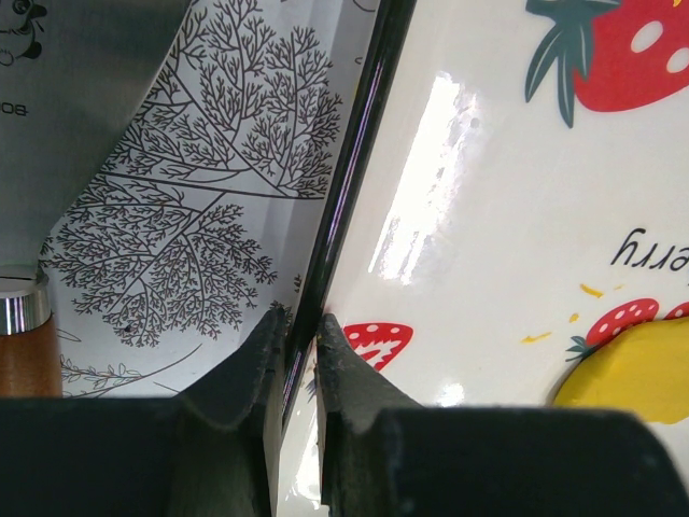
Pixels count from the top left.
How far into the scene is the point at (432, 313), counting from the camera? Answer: 0.171 m
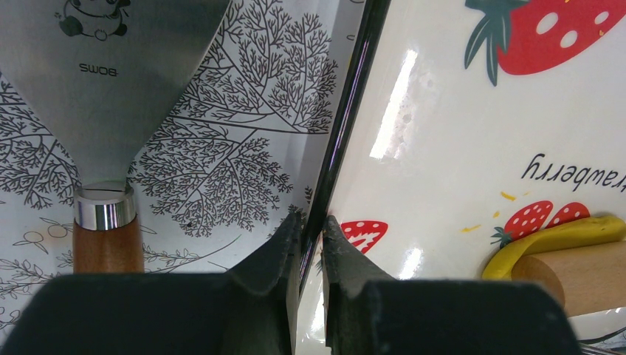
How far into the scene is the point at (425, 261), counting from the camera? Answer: 0.193 m
